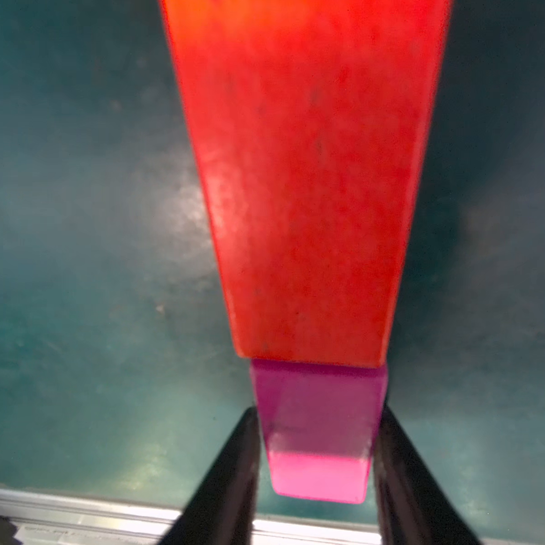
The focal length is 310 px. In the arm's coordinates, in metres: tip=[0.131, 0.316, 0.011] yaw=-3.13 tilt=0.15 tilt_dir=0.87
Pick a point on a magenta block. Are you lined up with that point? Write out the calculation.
Magenta block: pixel (320, 403)
Going straight down, the gripper lands at: (311, 435)
Offset right in the image ≈ 0.003 m
Offset up in the image ≈ 0.026 m
Image right, in the arm's axes = (cos(yaw), sin(yaw)) = (cos(-3.13), sin(-3.13)) = (-1.000, -0.012)
Image up, in the arm's axes = (-sin(yaw), cos(yaw)) = (0.012, -1.000)
Move = offset right × image right + offset up × image up = 0.003 × (-1.000, -0.012) + 0.026 × (0.012, -1.000) = (-0.003, -0.026) m
Goal = tip + move = (0.131, 0.316) + (-0.003, -0.026) = (0.128, 0.290) m
Distance to move = √((-0.003)² + (-0.026)²) = 0.026 m
Lined up (within 0.02 m)? 0.026 ≥ 0.02, so no
